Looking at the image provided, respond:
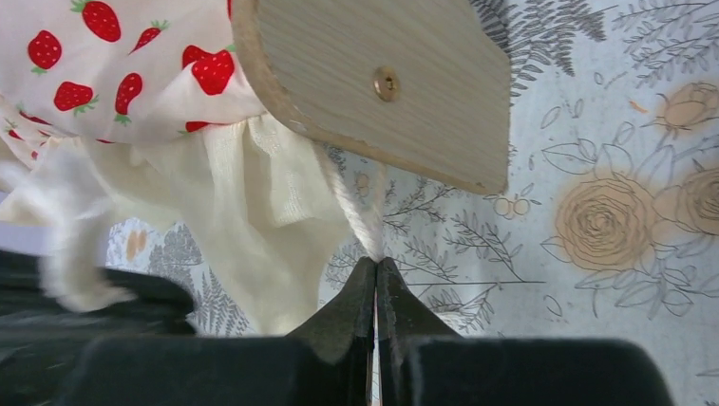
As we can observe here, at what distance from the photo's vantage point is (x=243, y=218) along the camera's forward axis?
0.16 m

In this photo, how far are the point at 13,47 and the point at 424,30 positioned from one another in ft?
0.60

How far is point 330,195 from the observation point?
15.0 centimetres

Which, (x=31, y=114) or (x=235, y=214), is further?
(x=31, y=114)

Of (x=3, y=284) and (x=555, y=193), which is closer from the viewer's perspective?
(x=3, y=284)

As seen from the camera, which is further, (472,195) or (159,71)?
(472,195)

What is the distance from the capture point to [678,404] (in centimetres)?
14.6

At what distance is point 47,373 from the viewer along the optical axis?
0.10 m

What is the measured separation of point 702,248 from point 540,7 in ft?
0.46

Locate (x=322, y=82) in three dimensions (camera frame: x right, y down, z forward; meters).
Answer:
(-0.011, -0.036, 0.123)

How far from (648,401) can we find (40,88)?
9.44 inches

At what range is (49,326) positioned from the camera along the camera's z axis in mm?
90

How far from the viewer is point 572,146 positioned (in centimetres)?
18.9

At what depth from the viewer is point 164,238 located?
521mm

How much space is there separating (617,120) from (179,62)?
185 mm

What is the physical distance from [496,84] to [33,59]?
21.6 centimetres

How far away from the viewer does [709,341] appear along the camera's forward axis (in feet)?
0.47

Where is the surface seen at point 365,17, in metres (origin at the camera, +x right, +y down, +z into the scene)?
(0.002, -0.061, 0.137)

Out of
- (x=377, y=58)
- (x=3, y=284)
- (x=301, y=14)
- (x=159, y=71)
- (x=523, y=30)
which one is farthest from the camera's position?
(x=523, y=30)

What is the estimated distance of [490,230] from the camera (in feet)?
0.69

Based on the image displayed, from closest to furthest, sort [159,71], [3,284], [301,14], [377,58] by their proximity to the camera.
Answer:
[3,284], [301,14], [377,58], [159,71]

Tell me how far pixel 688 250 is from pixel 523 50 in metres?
0.12

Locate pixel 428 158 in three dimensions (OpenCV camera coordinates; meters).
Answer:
(0.027, -0.017, 0.160)
